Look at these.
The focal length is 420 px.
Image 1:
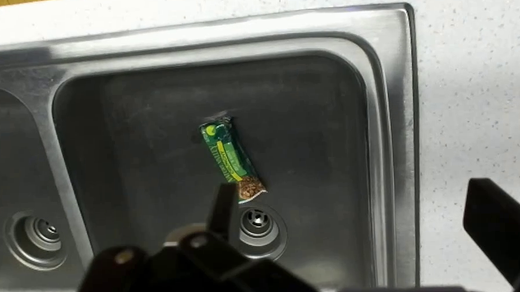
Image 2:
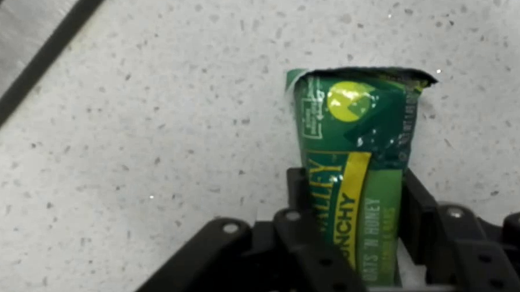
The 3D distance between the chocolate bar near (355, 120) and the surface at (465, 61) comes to fifty-six millimetres.
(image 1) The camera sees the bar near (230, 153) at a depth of five hundred eighty-five millimetres.
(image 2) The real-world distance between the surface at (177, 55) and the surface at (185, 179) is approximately fifty-two millimetres.
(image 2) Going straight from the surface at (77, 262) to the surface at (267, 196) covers ninety-three millimetres.
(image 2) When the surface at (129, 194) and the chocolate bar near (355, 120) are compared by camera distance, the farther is the surface at (129, 194).
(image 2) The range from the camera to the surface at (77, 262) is one hundred ninety-four millimetres.
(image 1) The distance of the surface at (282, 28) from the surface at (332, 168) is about two hundred forty-five millimetres.
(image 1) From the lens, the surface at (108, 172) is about six hundred two millimetres away.
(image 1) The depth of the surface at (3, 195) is seven hundred two millimetres.
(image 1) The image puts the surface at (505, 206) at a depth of one hundred thirty-one millimetres.
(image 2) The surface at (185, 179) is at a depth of one hundred eighty-one millimetres.
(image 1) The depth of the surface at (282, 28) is four hundred thirteen millimetres.
